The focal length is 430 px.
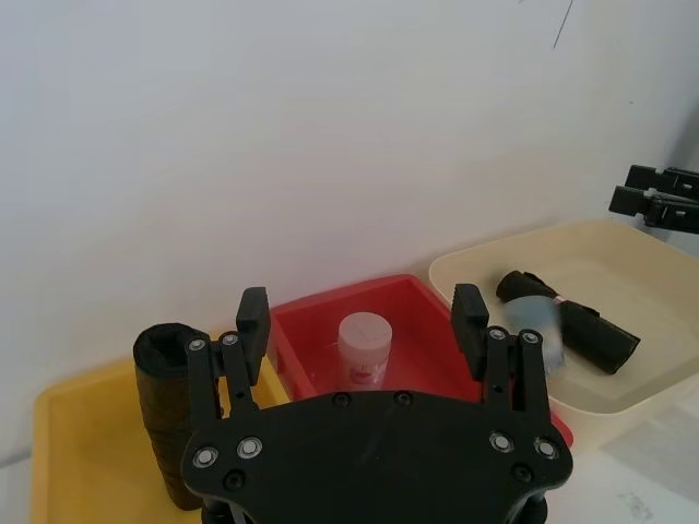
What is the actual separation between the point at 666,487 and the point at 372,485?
17.86 inches

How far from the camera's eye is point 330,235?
1.422ft

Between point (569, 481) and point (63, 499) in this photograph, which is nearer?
point (63, 499)

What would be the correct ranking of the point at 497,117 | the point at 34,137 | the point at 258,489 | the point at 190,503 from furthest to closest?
the point at 497,117
the point at 190,503
the point at 34,137
the point at 258,489

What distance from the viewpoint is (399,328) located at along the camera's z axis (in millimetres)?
527

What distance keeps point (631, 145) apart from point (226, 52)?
650 millimetres

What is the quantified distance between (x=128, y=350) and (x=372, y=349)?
0.214 metres

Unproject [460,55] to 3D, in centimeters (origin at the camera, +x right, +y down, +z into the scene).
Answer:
(10.6, -19.8, 40.5)

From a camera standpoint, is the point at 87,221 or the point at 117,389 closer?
the point at 87,221

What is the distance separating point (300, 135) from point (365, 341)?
0.192 m

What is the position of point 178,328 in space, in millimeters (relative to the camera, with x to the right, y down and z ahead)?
(-111, 42, 280)

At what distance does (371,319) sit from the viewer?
1.393 feet

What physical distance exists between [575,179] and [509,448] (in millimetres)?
628

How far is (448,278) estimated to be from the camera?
548 mm

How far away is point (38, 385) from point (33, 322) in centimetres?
6.5

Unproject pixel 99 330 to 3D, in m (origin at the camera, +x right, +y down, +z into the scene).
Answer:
(-0.200, 0.054, 0.342)

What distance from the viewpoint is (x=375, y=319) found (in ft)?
1.394

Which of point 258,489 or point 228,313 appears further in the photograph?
point 228,313

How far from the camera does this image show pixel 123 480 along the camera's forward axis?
354 millimetres

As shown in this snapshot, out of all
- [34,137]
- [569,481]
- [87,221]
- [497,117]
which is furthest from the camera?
[497,117]

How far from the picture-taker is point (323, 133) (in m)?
0.372

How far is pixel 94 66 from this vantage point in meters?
0.256

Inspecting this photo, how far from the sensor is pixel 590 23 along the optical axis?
18.52 inches
